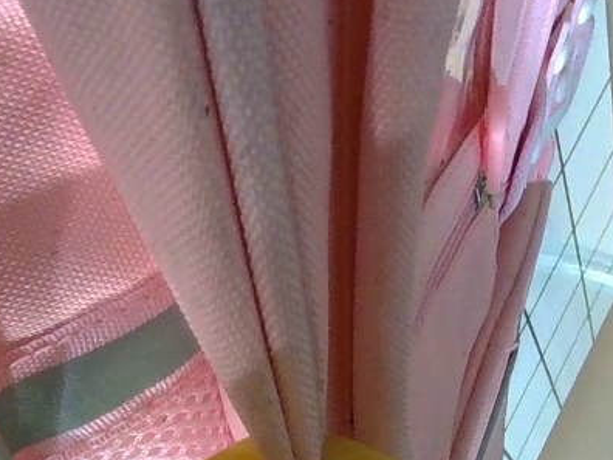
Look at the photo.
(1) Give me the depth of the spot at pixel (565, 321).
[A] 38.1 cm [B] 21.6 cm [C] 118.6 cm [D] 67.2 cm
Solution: D
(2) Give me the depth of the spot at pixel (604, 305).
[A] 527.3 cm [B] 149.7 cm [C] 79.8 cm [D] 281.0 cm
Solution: C
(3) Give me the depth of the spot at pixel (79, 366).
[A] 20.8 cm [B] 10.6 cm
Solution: B
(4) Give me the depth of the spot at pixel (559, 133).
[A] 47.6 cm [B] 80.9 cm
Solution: A
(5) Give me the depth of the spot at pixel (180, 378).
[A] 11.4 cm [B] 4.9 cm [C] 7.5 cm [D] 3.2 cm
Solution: A
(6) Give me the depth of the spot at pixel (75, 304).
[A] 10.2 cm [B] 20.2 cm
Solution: A
